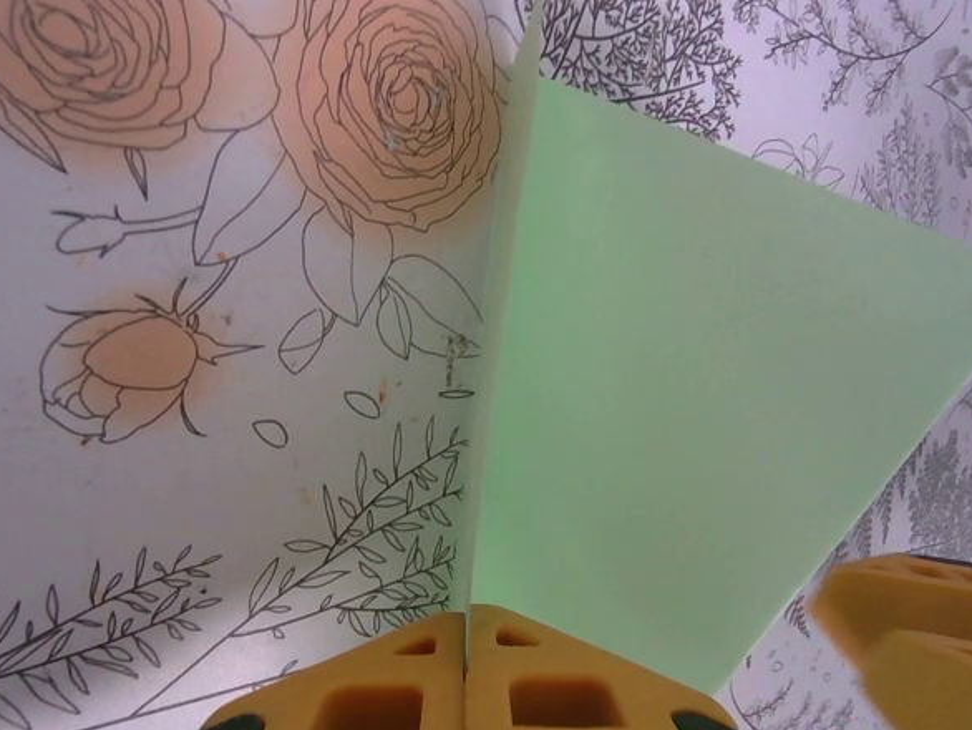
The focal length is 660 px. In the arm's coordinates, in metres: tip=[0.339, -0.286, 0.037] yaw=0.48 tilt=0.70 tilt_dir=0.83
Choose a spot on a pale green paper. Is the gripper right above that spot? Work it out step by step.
Pale green paper: pixel (733, 340)
Going straight down, the gripper lands at: (372, 575)
Error right in the image ≈ 0.089 m
Error up in the image ≈ 0.034 m
Image right, in the arm's axes = (cos(yaw), sin(yaw)) = (cos(0.48), sin(0.48)) = (0.887, 0.462)
Image up, in the arm's axes = (-sin(yaw), cos(yaw)) = (-0.462, 0.887)
Move = error right · image right + error up · image up = 0.089 · (0.887, 0.462) + 0.034 · (-0.462, 0.887) = (0.063, 0.071) m
New position = tip + move = (0.339, -0.286) + (0.063, 0.071) = (0.402, -0.215) m
Length of the move = √(0.063² + 0.071²) = 0.095 m
Lined up (within 0.02 m)? 0.095 ≥ 0.02, so no
